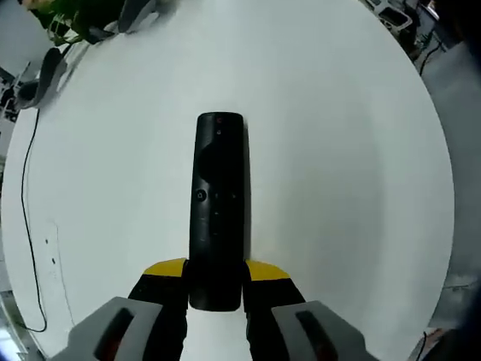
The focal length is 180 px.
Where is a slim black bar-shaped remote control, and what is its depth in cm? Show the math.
Pixel: (217, 220)
Edge pixels: (191, 210), (244, 213)
Size in the image = sqrt((244 - 191)^2 + (213 - 210)^2) = 53 px
Real size: about 3.5 cm
Depth = focal length * real size / size in the image = 180 * 3.5 / 53 = 11.9 cm
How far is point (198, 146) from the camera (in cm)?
12.6
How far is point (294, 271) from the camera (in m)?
0.11
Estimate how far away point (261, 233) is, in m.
0.13
